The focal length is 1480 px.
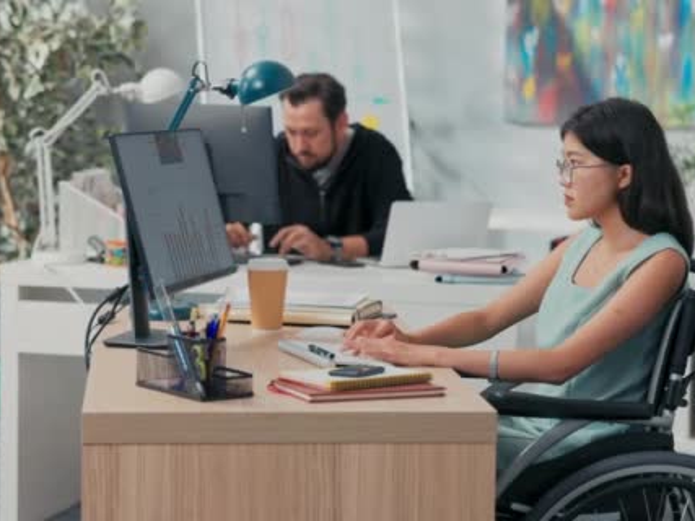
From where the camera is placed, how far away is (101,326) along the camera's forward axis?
2.82 m

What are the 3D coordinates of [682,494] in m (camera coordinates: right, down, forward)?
(0.51, 0.36, 2.25)

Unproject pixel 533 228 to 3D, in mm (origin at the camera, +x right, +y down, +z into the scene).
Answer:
(600, -103, 4789)

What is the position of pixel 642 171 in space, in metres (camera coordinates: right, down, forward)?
(0.50, -0.15, 2.52)

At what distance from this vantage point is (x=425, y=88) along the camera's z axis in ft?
17.3

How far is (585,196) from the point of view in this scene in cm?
256

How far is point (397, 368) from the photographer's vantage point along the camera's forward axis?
7.40 feet

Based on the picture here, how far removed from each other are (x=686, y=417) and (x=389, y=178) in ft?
4.12

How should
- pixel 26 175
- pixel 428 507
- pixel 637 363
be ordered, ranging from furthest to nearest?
1. pixel 26 175
2. pixel 637 363
3. pixel 428 507

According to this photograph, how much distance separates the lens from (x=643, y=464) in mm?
2181

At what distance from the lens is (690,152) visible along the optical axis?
4.92 m

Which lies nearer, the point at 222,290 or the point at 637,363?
the point at 637,363

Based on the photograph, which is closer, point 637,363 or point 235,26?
point 637,363

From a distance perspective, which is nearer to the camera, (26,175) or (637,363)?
(637,363)

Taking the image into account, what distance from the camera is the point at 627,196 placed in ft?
8.35

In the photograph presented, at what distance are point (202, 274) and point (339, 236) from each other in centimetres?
167

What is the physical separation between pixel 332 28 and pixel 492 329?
2.53 metres

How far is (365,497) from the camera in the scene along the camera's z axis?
2.04m

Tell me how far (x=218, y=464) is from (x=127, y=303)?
116 centimetres

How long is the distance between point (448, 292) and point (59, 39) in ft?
6.63

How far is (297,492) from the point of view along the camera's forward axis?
80.2 inches

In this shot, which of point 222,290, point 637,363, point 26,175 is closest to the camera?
point 637,363

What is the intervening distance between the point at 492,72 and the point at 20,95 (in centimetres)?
164
